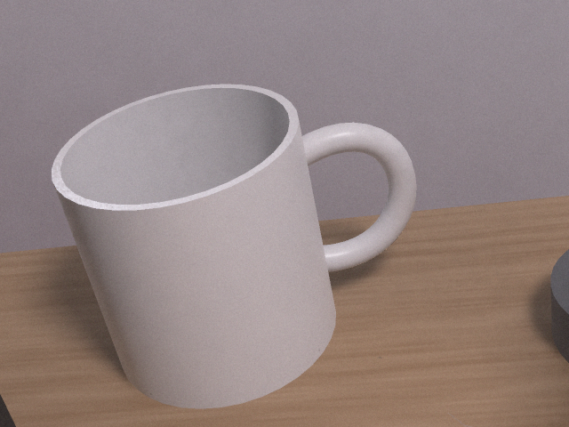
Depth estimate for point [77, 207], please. 26.6 centimetres
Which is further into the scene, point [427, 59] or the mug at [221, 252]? Point [427, 59]
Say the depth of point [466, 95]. 66.1 centimetres
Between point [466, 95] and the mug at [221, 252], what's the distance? 43.7 centimetres
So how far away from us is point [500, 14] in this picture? 62.4 centimetres
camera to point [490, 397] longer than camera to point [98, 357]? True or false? False
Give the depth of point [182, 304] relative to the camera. 27.3 centimetres
